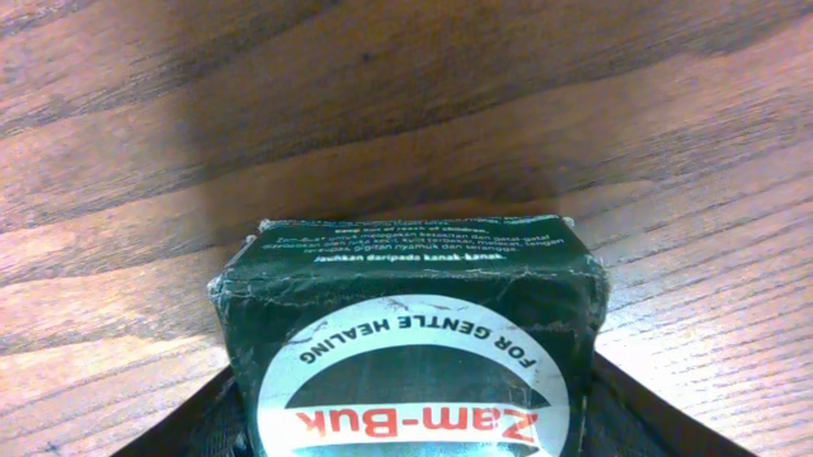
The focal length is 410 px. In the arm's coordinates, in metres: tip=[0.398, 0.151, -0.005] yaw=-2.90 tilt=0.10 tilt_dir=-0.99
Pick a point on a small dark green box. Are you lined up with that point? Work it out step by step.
Small dark green box: pixel (407, 331)
Spot straight below the gripper: (402, 366)
Offset right in the image: about 0.002 m
Offset up in the image: about 0.028 m
Image right, in the arm's axes = (cos(yaw), sin(yaw)) = (cos(-2.90), sin(-2.90)) = (-0.971, -0.239)
Image up, in the arm's axes = (-sin(yaw), cos(yaw)) = (0.239, -0.971)
Move = offset right * image right + offset up * image up = 0.002 * (-0.971, -0.239) + 0.028 * (0.239, -0.971) = (0.005, -0.028) m
New position = tip + move = (0.398, 0.151) + (0.005, -0.028) = (0.403, 0.123) m
Distance to move = sqrt(0.005^2 + (-0.028)^2) = 0.028 m
Lined up (within 0.02 m)? 0.028 >= 0.02, so no
